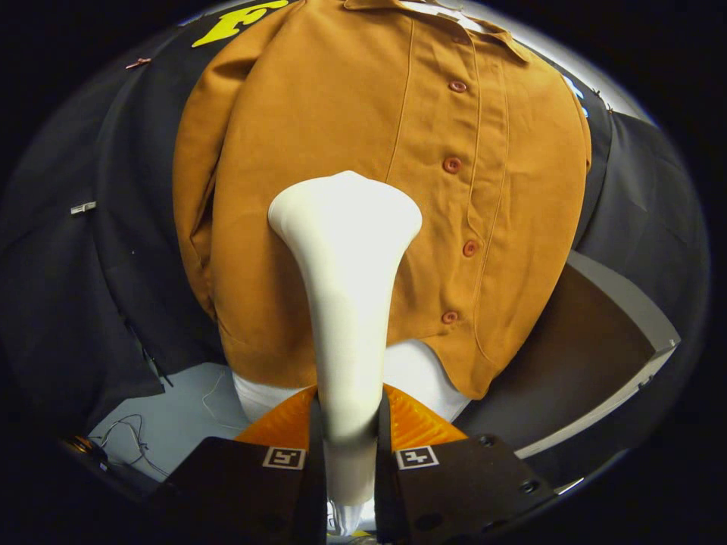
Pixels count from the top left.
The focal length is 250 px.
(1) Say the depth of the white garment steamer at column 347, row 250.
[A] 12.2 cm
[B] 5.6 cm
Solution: A
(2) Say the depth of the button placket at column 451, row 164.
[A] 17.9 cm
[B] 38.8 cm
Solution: A
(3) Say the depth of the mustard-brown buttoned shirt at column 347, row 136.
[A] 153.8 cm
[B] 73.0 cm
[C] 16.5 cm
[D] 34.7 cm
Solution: C
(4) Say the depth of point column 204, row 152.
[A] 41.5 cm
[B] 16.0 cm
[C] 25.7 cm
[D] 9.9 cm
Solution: B
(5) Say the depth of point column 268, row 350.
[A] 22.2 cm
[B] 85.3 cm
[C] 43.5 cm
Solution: A
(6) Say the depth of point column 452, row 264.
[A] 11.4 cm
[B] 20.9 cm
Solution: B
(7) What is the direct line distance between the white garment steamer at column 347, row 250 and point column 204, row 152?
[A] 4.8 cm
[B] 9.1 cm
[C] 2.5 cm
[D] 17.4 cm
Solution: D
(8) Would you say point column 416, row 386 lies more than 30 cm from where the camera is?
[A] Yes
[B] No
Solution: B
